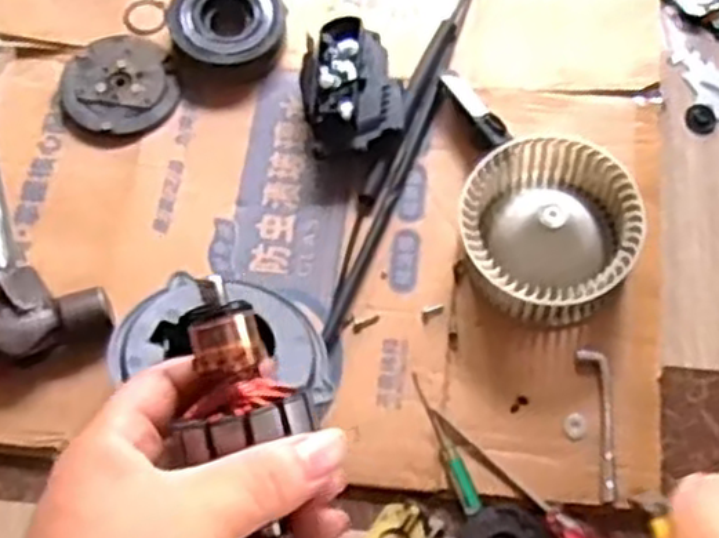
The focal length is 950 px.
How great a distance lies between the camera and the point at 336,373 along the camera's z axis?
779mm

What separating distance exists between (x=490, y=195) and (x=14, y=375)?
407mm

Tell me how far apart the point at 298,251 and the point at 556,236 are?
0.225 m

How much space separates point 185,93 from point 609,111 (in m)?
0.389

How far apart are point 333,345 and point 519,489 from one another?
0.612 ft

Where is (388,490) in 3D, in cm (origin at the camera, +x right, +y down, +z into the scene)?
(2.3, 17.1, 74.6)

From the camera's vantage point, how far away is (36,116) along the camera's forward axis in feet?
2.872

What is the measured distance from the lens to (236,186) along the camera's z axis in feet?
2.795

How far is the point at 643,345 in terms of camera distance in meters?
0.772

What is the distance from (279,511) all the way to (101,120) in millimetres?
637

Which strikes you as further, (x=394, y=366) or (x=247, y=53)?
(x=247, y=53)

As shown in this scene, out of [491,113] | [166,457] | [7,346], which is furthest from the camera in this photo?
[491,113]

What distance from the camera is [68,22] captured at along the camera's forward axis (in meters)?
0.920

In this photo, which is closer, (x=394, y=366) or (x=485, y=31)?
(x=394, y=366)

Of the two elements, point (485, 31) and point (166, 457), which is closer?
point (166, 457)

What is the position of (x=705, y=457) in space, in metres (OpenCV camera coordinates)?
(0.281, 0.153, 0.763)

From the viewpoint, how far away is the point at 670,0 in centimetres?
91.5

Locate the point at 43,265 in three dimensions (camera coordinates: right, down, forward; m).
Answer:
(-0.265, -0.004, 0.825)

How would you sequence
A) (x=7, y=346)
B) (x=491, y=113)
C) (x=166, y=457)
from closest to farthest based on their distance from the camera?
1. (x=166, y=457)
2. (x=7, y=346)
3. (x=491, y=113)

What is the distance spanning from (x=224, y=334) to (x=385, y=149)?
52.5 centimetres

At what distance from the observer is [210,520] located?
0.284 metres

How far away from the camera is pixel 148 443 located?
12.88 inches

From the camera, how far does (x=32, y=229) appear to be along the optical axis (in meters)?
0.841
